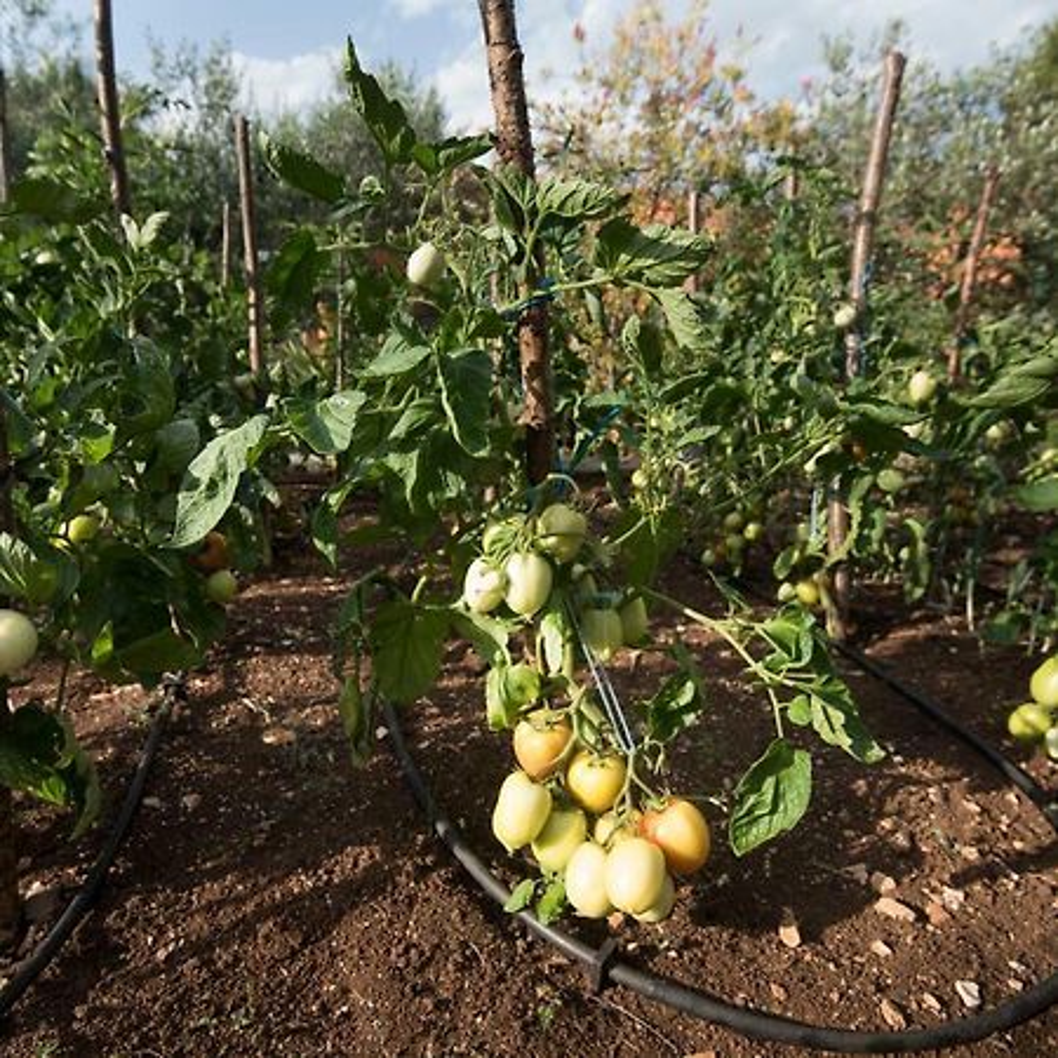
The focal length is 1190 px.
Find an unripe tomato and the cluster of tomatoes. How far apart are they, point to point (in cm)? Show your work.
Unripe tomato: at (520, 809), depth ~ 111.9 cm
Cluster of tomatoes: at (577, 734), depth ~ 112.5 cm
Offset across the image ~ 8.8 cm
Depth offset = 112.5 - 111.9 = 0.6 cm
Total distance = sqrt(offset across the image**2 + depth offset**2) = sqrt(8.8**2 + 0.6**2) = 8.8 cm
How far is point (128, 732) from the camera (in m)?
1.922
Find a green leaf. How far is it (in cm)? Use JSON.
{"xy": [215, 480], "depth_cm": 103.8}
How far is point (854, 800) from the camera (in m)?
1.770
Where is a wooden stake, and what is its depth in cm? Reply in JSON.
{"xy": [856, 332], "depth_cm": 218.1}
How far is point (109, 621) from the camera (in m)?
1.375
